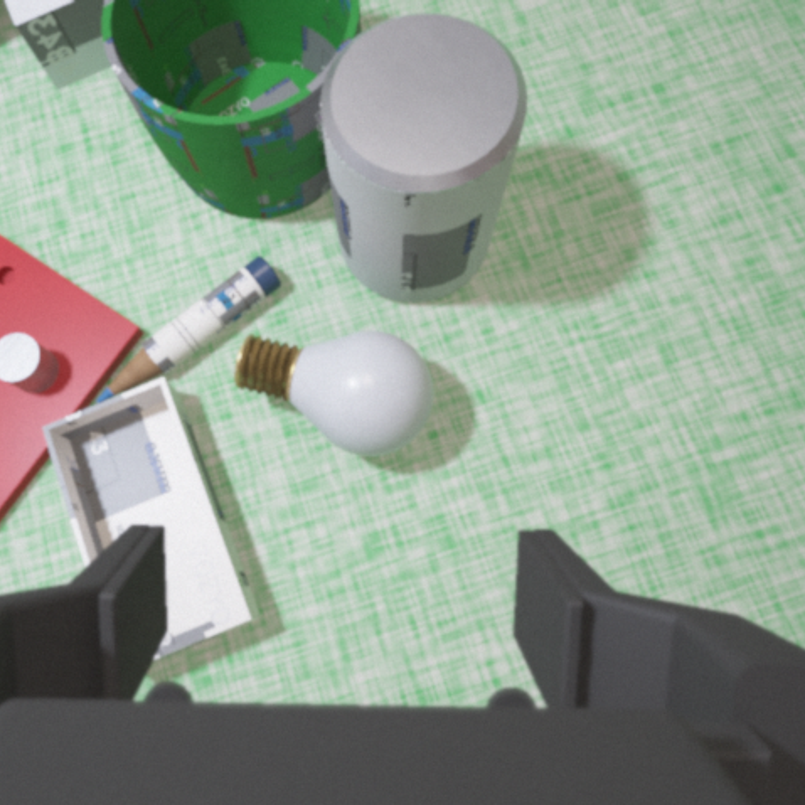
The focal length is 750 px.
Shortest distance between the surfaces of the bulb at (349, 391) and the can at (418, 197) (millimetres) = 26
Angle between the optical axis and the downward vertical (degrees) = 14
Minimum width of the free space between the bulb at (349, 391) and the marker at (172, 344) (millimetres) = 22
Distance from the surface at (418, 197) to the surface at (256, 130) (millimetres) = 79
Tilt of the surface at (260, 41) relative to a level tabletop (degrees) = 82
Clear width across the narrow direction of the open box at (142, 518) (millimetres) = 54
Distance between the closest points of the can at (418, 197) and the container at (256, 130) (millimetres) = 6
